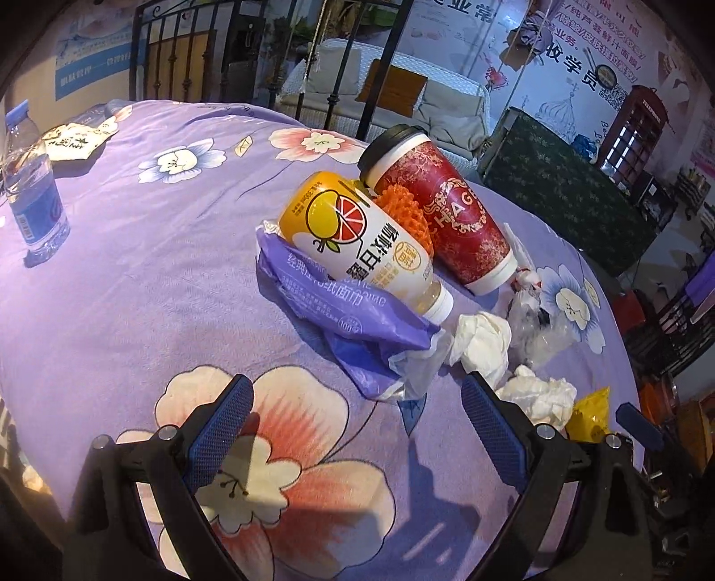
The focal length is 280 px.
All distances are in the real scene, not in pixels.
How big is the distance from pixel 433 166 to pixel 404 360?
170mm

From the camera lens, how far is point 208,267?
19.6cm

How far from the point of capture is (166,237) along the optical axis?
0.205 m

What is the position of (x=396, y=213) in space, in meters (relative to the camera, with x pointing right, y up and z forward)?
(0.029, 0.068, 0.209)

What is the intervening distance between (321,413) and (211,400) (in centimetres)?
6.6

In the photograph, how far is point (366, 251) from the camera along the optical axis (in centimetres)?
17.0

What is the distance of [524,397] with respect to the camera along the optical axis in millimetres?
159

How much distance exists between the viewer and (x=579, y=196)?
62.27 inches

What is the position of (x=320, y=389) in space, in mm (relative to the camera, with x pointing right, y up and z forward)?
(-24, -55, 165)

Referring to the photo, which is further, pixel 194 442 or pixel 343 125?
pixel 343 125

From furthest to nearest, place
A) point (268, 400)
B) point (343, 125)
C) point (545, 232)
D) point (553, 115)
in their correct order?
point (553, 115), point (343, 125), point (545, 232), point (268, 400)

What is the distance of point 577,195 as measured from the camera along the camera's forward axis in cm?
158.7

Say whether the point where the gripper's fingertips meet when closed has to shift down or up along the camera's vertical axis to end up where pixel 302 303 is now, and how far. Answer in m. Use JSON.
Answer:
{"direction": "up", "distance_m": 0.033}

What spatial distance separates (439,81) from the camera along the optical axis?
1.230 m

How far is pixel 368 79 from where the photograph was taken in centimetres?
129.8

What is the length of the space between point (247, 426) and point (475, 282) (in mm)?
225

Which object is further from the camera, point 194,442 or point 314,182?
point 314,182

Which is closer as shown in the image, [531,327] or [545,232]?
[531,327]

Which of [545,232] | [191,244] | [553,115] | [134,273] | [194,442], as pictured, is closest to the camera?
[194,442]

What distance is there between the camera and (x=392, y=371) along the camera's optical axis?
178 millimetres

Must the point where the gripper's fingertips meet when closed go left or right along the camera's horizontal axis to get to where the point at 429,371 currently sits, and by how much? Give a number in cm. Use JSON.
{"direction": "right", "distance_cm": 4.4}

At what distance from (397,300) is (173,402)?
147mm

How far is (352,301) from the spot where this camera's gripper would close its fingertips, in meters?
0.044

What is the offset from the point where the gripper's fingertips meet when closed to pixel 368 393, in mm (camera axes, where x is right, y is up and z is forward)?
(6, -25, 40)

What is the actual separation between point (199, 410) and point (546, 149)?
235.8cm

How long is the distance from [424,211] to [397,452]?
19.5cm

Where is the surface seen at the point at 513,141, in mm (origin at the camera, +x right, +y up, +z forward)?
(1164, 1199, 1568)
